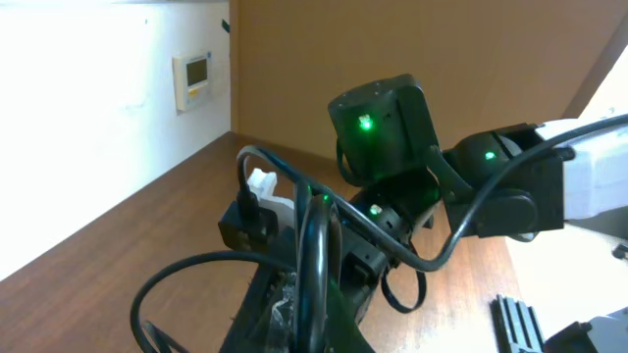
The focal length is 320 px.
Q: distance camera the spot at pixel (359, 178)
(in cm)
A: 24.6
Q: Calculate the distance from the spot at pixel (486, 46) to the spot at pixel (119, 73). (in cm)
A: 75.4
Q: Which lies at the greater depth: the spot at pixel (486, 46) or the spot at pixel (203, 268)?
A: spot at pixel (486, 46)
Q: What's nearer the camera in this picture, the spot at pixel (119, 73) or the spot at pixel (215, 319)?
A: spot at pixel (215, 319)
